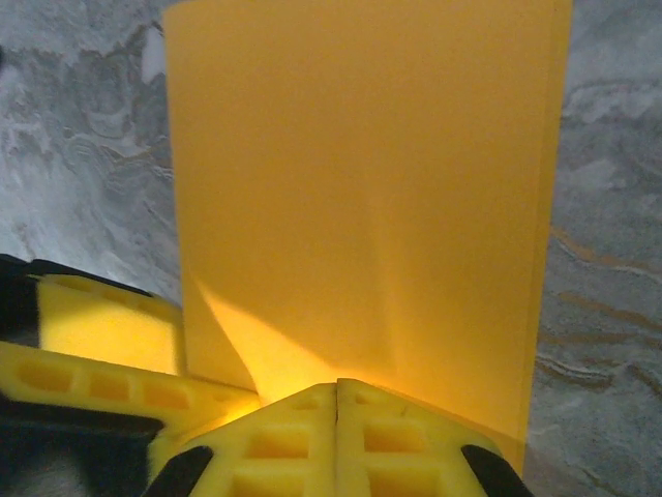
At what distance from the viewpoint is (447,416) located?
0.087 m

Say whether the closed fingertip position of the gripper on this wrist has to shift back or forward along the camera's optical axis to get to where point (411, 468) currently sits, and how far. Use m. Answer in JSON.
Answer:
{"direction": "back", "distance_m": 0.035}

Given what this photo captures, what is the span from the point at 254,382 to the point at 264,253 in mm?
42

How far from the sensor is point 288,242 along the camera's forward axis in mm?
109

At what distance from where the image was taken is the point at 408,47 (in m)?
0.081

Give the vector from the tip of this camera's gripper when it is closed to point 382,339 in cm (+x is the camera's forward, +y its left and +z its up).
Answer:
(0.1, -1.1, 1.4)

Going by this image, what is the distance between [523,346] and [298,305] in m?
0.058

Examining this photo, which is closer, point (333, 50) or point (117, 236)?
point (333, 50)

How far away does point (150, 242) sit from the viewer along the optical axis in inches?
6.36

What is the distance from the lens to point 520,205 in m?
0.071

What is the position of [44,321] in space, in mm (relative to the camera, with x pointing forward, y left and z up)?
(119, 86, -22)

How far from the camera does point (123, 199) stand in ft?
0.564

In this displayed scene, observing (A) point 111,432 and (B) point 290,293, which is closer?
(A) point 111,432

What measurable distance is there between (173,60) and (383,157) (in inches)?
3.39

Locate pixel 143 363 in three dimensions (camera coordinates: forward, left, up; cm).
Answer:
(13.3, 6.3, -3.8)

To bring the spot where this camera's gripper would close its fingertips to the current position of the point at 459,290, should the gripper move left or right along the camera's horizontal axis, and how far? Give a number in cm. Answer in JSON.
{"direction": "right", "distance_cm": 2.4}

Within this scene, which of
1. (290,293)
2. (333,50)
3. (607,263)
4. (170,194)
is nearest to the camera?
(607,263)

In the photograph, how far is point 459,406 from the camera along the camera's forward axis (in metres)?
0.084

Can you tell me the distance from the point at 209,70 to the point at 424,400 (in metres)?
0.107

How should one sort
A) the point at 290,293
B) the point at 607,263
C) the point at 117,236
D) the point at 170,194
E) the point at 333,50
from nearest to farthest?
1. the point at 607,263
2. the point at 333,50
3. the point at 290,293
4. the point at 170,194
5. the point at 117,236

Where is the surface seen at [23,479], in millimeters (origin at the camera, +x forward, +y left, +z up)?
(65, 50, -38)

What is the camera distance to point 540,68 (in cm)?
6.6

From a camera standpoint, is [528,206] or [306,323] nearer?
[528,206]

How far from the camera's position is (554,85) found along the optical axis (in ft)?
0.213

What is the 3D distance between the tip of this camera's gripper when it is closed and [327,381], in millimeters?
14

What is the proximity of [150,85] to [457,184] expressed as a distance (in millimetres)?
121

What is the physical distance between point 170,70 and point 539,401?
140 mm
